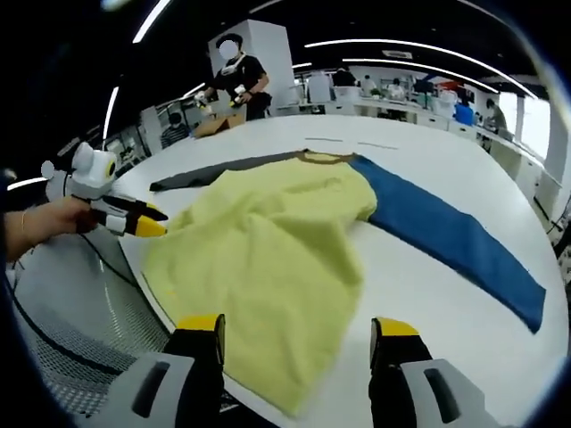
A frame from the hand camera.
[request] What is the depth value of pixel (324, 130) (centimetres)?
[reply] 62.8 centimetres
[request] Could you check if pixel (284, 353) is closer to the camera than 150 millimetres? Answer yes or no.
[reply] yes
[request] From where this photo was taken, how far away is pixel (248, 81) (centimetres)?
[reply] 115.8 centimetres
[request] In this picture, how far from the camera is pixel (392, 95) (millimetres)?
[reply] 3634 millimetres
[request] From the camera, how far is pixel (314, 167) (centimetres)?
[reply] 35.5 centimetres
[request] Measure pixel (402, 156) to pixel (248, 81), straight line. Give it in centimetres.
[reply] 143.1 centimetres
